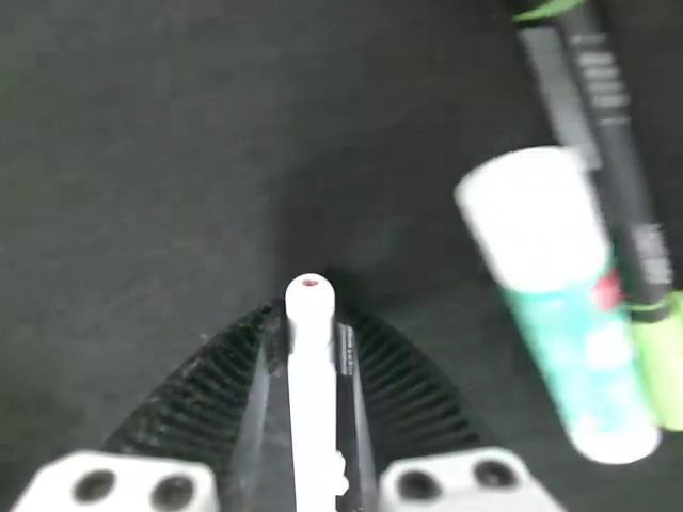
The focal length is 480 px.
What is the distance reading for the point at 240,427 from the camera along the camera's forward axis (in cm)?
8.9

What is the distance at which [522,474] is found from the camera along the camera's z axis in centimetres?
7.6

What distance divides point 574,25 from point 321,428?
0.367 feet

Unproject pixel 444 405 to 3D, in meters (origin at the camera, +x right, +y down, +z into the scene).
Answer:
(0.021, 0.030, 0.093)

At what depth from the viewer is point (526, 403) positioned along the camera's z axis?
0.14 meters

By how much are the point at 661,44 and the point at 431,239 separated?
0.06m

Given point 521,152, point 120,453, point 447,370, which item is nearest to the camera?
point 120,453

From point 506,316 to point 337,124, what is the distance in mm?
66

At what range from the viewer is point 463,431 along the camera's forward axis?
0.286 feet

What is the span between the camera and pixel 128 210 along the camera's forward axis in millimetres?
116

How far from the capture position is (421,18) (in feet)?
0.30

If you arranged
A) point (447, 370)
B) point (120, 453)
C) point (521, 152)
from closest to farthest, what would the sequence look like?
point (120, 453) < point (521, 152) < point (447, 370)

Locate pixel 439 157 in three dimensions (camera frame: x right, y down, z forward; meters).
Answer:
(0.022, -0.020, 0.104)

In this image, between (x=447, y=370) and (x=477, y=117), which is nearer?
(x=477, y=117)

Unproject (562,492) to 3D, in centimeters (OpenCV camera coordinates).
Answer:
(7.4, 7.9, 15.9)

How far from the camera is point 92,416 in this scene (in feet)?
0.51

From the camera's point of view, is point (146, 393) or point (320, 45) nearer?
point (320, 45)

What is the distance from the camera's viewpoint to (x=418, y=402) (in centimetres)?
9.5

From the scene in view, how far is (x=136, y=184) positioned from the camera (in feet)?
0.37

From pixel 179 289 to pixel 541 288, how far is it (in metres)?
0.09

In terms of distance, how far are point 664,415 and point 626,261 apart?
4.8 cm

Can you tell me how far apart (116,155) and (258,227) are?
0.04m
